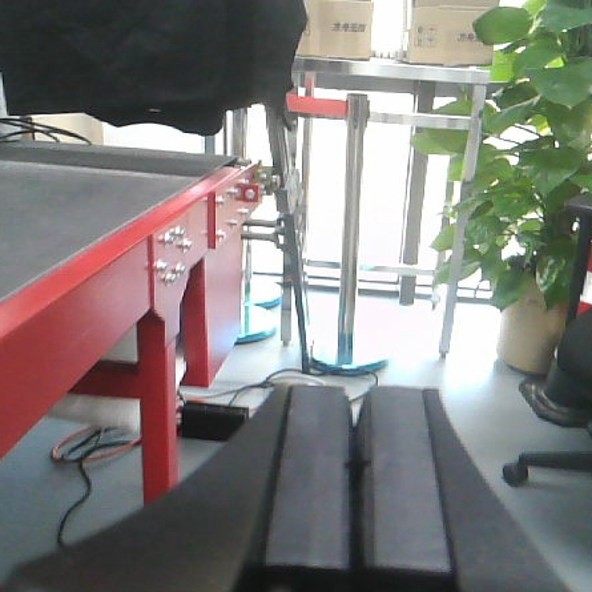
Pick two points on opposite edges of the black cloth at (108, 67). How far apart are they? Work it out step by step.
Real size: about 46.3 cm
Edge pixels: (0, 67), (290, 67)
Size in pixels = 290 - 0 = 290 px
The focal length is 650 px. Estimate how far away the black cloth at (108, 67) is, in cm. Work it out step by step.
Distance = focal length * real size / size in pixels = 650 * 46.3 / 290 = 103.8 cm
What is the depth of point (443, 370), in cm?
219.6
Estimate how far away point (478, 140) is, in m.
2.000
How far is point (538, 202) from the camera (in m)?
1.897
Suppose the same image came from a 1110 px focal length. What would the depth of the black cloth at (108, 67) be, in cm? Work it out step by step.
Distance = focal length * real size / size in pixels = 1110 * 46.3 / 290 = 177.2 cm
